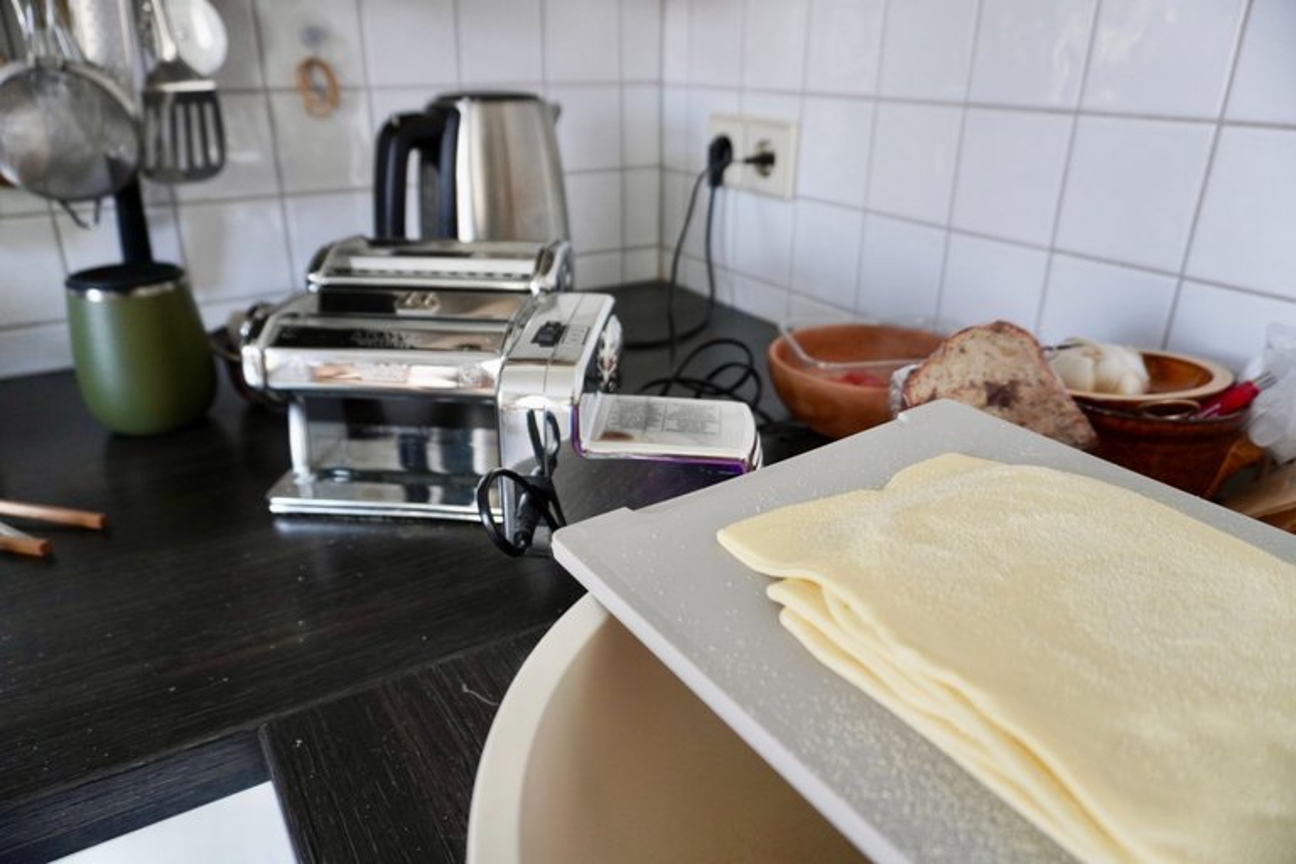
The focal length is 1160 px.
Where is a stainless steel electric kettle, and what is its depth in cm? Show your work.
Position in the image: (475, 169)
Edges: (377, 169), (561, 169)
Span in pixels = 561 - 377 = 184 px
True span: about 19.9 cm
Depth = focal length * true span / span in pixels = 1160 * 19.9 / 184 = 125.5 cm
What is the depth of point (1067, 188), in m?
1.069
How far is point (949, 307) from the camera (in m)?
1.214
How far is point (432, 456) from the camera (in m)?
1.055
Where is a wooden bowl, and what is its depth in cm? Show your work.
Position in the image: (844, 373)
Edges: (778, 394), (942, 340)
Span in pixels = sqrt((942 - 778)^2 + (394 - 340)^2) = 173 px
True span: about 16.2 cm
Depth = focal length * true span / span in pixels = 1160 * 16.2 / 173 = 108.6 cm
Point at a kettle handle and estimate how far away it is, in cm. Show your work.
Position in the image: (397, 166)
Edges: (377, 237), (417, 112)
Span in pixels = sqrt((417 - 377)^2 + (237 - 112)^2) = 131 px
True span: about 13.1 cm
Depth = focal length * true span / span in pixels = 1160 * 13.1 / 131 = 116.0 cm
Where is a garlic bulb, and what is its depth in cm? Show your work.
Position in the image: (1101, 368)
Edges: (1050, 360), (1146, 377)
Span in pixels = sqrt((1146 - 1050)^2 + (377 - 360)^2) = 97 px
True span: about 7.9 cm
Depth = focal length * true span / span in pixels = 1160 * 7.9 / 97 = 94.5 cm
